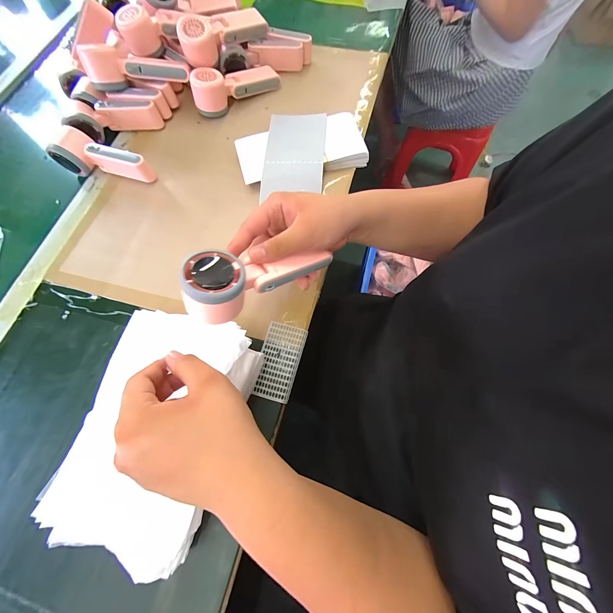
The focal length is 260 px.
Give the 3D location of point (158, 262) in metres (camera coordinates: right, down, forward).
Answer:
(-0.224, -0.067, 0.400)

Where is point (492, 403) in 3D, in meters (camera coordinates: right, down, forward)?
(0.146, 0.076, 0.209)

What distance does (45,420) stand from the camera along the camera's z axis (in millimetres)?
334

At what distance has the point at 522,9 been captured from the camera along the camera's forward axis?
26.18 inches

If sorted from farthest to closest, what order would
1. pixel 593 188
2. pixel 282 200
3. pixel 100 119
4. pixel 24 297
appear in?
pixel 100 119, pixel 24 297, pixel 282 200, pixel 593 188

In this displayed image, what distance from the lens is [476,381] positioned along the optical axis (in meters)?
0.228

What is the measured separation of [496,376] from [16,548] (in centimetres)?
52.2

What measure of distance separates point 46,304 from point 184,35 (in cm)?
47.8

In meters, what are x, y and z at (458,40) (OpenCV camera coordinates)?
(0.427, -0.746, 0.742)

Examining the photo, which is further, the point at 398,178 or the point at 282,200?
the point at 398,178

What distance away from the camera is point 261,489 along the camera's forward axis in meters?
0.178

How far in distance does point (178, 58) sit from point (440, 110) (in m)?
0.738

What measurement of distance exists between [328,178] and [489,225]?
26.6cm

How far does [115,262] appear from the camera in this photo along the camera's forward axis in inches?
15.70

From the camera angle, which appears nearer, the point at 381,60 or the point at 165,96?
the point at 165,96

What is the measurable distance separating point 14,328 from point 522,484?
1.929ft

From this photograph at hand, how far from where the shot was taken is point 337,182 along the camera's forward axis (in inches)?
17.44

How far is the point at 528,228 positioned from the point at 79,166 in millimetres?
626

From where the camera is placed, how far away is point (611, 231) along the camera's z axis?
169 millimetres

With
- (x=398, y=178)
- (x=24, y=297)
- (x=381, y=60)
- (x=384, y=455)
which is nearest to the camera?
(x=384, y=455)

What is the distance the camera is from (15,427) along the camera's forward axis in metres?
0.334

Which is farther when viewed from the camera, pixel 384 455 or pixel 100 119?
pixel 100 119

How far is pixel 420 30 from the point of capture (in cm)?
74.4
